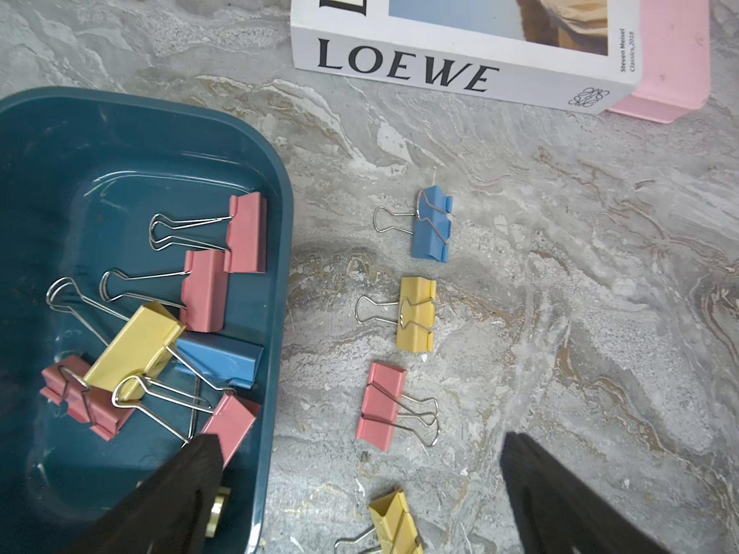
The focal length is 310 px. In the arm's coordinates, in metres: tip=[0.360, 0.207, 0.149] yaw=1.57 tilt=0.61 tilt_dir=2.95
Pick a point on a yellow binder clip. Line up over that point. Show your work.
Yellow binder clip: at (414, 322)
Where the gripper would land: (342, 373)
Error right in the picture ≈ 0.051 m
Error up in the picture ≈ 0.036 m
Picture right, in the arm's axes = (cos(yaw), sin(yaw)) = (cos(1.57), sin(1.57)) = (0.001, 1.000)
Picture up, in the arm's axes = (-sin(yaw), cos(yaw)) = (-1.000, 0.001)
Move = error right × picture right + error up × picture up = 0.051 × (0.001, 1.000) + 0.036 × (-1.000, 0.001) = (-0.036, 0.051) m
Goal = tip + move = (0.360, 0.207) + (-0.036, 0.051) = (0.324, 0.258) m
Length of the move = √((-0.036)² + 0.051²) = 0.062 m
Already lined up (within 0.02 m)? 0.062 ≥ 0.02, so no
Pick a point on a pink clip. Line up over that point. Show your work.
Pink clip: at (248, 208)
Where the gripper would land: (342, 373)
Error right in the picture ≈ -0.066 m
Error up in the picture ≈ 0.107 m
Picture right, in the arm's axes = (cos(yaw), sin(yaw)) = (cos(1.57), sin(1.57)) = (0.001, 1.000)
Picture up, in the arm's axes = (-sin(yaw), cos(yaw)) = (-1.000, 0.001)
Move = error right × picture right + error up × picture up = -0.066 × (0.001, 1.000) + 0.107 × (-1.000, 0.001) = (-0.107, -0.066) m
Goal = tip + move = (0.360, 0.207) + (-0.107, -0.066) = (0.253, 0.141) m
Length of the move = √((-0.107)² + (-0.066)²) = 0.126 m
Already lined up (within 0.02 m)? 0.126 ≥ 0.02, so no
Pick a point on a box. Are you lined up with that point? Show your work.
Box: at (543, 52)
Where the gripper would land: (342, 373)
Error right in the picture ≈ 0.148 m
Error up in the picture ≈ 0.225 m
Picture right, in the arm's axes = (cos(yaw), sin(yaw)) = (cos(1.57), sin(1.57)) = (0.001, 1.000)
Picture up, in the arm's axes = (-sin(yaw), cos(yaw)) = (-1.000, 0.001)
Move = error right × picture right + error up × picture up = 0.148 × (0.001, 1.000) + 0.225 × (-1.000, 0.001) = (-0.225, 0.148) m
Goal = tip + move = (0.360, 0.207) + (-0.225, 0.148) = (0.135, 0.355) m
Length of the move = √((-0.225)² + 0.148²) = 0.269 m
Lined up (within 0.02 m)? 0.269 ≥ 0.02, so no
